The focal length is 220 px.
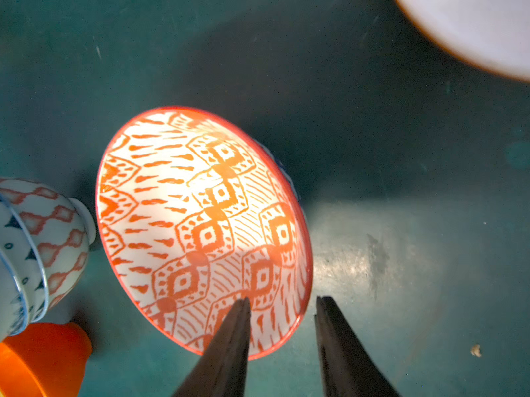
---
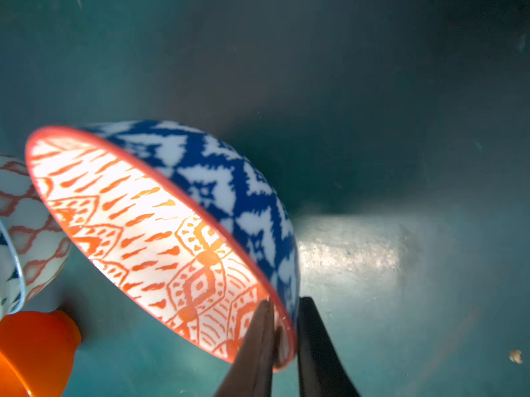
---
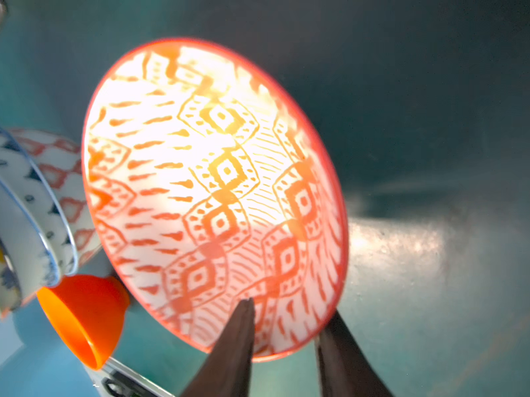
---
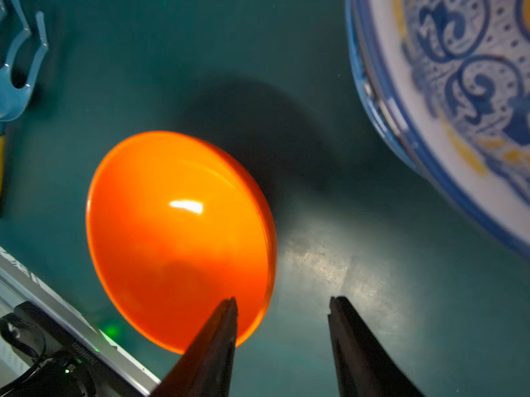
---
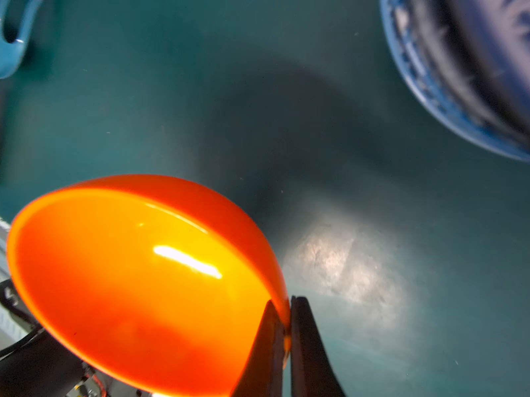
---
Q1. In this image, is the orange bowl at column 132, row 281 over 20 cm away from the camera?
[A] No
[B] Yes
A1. A

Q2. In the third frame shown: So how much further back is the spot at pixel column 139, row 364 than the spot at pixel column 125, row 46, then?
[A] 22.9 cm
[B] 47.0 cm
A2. A

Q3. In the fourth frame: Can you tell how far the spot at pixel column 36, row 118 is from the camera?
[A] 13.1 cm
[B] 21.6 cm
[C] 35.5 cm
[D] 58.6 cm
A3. B

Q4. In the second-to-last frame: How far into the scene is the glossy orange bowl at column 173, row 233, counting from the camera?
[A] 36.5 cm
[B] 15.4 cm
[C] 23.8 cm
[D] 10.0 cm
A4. B

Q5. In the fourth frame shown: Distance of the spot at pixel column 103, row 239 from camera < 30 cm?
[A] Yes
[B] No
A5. A

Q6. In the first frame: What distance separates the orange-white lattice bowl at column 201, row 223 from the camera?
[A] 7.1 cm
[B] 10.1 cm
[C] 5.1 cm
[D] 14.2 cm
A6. D

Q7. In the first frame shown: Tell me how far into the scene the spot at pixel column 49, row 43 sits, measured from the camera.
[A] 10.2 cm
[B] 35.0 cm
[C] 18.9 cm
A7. C

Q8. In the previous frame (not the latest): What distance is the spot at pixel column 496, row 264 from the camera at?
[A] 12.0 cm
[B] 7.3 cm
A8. A

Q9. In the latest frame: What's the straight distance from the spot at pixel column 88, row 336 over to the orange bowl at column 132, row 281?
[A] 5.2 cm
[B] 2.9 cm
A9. B

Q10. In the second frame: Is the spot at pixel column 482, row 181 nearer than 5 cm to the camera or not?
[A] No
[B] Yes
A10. A

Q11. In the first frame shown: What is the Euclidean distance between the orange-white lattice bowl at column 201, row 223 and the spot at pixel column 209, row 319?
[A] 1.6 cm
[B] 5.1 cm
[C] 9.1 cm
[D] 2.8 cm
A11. B

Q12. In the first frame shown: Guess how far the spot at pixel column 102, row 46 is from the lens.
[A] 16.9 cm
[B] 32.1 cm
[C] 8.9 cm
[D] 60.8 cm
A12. A

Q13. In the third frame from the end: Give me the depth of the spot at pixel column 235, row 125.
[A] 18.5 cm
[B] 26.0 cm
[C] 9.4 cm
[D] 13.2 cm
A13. C

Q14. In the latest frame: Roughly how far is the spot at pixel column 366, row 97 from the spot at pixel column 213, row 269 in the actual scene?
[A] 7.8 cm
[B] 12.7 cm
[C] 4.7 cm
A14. B

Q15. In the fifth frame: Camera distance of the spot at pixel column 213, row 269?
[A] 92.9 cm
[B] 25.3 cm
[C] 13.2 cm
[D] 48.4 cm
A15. C

